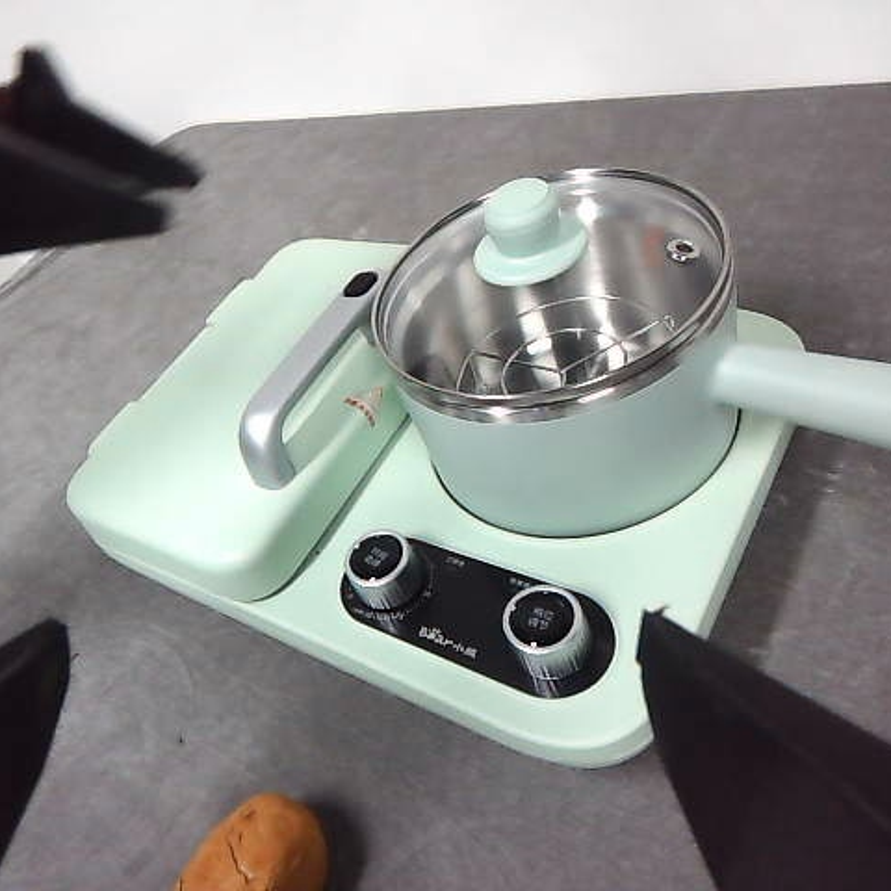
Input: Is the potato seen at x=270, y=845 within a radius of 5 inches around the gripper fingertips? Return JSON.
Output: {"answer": false}
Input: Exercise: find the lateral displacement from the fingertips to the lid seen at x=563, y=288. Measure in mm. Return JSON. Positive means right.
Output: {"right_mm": 89}
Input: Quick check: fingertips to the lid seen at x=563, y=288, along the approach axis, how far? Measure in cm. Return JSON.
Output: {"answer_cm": 25.2}
